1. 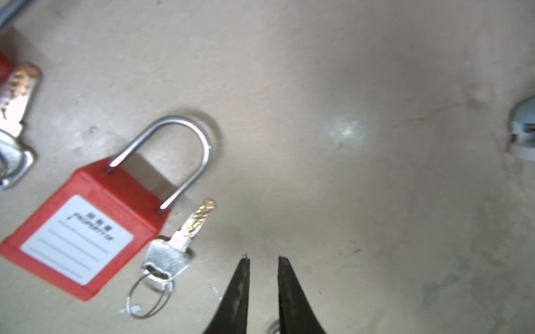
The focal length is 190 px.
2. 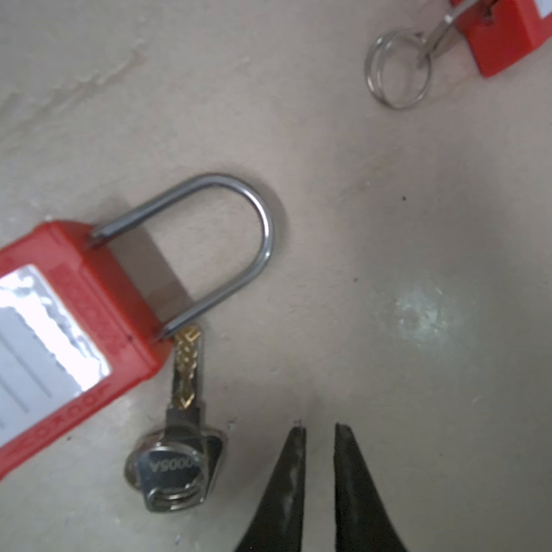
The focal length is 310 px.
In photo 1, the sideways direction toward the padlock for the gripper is left.
